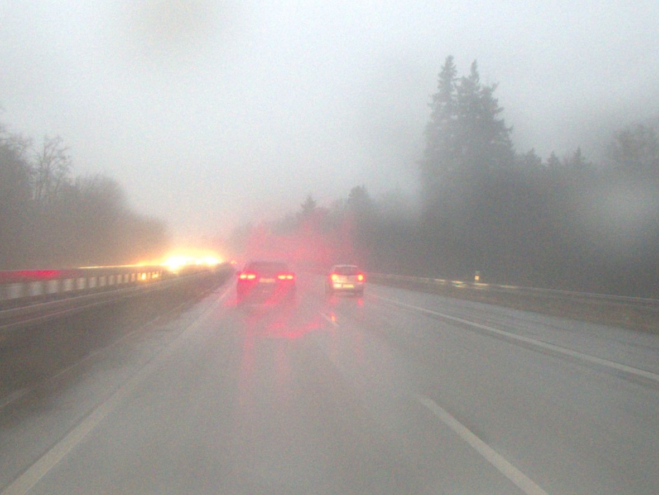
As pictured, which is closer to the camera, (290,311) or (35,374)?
(35,374)

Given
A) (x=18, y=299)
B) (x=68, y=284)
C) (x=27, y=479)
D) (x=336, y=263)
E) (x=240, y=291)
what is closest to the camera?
(x=27, y=479)

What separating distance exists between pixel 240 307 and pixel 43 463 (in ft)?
66.4

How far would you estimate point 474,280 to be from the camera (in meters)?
42.4

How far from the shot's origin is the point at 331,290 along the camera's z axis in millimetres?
41529

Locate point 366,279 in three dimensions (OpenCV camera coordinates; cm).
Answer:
(172, 139, 4177)

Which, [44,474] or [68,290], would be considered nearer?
[44,474]

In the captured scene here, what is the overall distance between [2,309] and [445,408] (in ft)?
24.5

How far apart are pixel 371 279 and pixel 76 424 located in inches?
1328

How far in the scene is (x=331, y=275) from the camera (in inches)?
1637

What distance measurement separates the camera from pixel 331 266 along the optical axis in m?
41.5

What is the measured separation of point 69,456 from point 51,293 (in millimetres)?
9916

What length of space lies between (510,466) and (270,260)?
798 inches

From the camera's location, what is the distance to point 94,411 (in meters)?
9.28

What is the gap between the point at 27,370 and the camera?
395 inches

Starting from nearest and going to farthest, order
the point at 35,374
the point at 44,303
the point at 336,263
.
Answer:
the point at 35,374
the point at 44,303
the point at 336,263

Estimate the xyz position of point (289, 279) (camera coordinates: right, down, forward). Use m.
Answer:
(-1.21, 0.90, 26.95)

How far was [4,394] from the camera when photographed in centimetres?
912

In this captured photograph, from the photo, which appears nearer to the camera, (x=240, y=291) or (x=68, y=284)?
(x=68, y=284)

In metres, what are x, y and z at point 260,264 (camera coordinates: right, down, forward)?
(-2.05, 0.49, 26.83)

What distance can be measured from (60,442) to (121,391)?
10.4 feet

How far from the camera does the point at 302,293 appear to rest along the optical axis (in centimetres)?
2712

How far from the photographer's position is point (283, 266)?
26.9m
